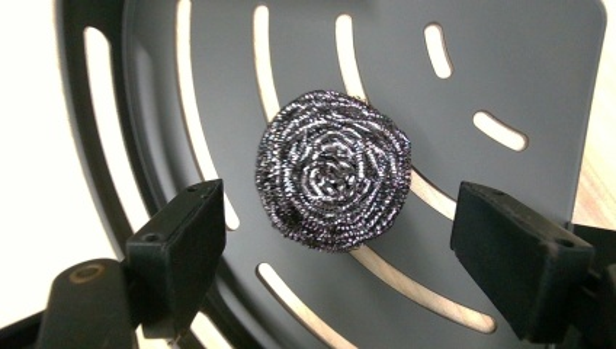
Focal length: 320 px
Seen from the camera, of pixel [64, 268] and pixel [188, 301] the further one is pixel [64, 268].
Seen from the camera, of pixel [512, 291] and pixel [525, 119] the further one is pixel [525, 119].
The camera sees pixel [161, 29] at a depth of 15.8 cm.
Pixel [234, 303] has a depth from the camera of 15.4 cm.
Along the camera's viewing axis, pixel [467, 288] is 14.3 cm out.
Going straight from pixel [525, 119] to pixel [64, 268] covers 24.0 cm.
